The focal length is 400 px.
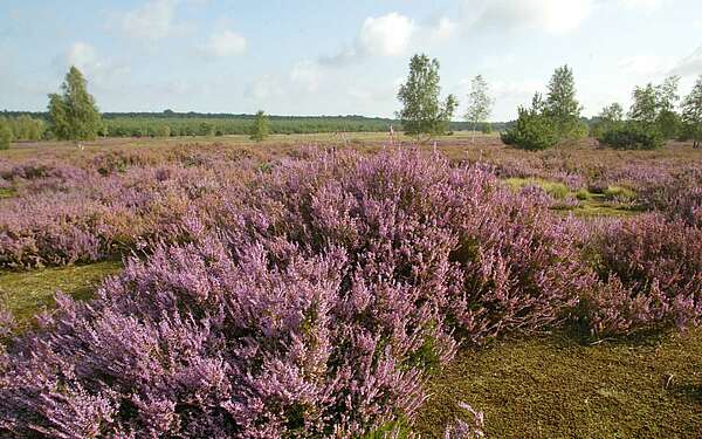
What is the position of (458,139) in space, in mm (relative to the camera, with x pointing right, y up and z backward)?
(21357, 15872, -79438)

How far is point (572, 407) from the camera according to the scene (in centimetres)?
210

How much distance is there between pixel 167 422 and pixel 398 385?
102cm

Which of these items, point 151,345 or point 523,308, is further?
point 523,308

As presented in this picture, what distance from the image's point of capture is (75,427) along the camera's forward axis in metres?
1.58

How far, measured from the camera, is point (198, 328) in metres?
2.07

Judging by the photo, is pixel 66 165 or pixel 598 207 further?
pixel 66 165

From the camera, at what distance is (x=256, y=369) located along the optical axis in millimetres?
1943

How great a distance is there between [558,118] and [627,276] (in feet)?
196

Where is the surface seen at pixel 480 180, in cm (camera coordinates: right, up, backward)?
(109, 32, -334)

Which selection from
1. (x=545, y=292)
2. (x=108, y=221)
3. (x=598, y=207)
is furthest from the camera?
(x=598, y=207)

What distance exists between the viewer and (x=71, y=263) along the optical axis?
183 inches

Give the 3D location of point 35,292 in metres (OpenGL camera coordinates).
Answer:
(-2.93, -0.67, -3.70)

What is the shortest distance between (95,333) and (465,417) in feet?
6.25

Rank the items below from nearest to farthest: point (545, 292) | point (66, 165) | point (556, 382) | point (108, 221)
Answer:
1. point (556, 382)
2. point (545, 292)
3. point (108, 221)
4. point (66, 165)

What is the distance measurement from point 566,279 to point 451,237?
0.93m

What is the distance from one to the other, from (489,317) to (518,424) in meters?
0.80

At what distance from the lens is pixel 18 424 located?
1657 mm

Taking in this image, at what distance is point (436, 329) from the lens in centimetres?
231

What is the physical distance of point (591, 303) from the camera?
2814 mm

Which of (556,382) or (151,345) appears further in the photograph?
(556,382)

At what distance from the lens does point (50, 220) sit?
5.17 meters

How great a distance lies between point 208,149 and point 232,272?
19.7 meters
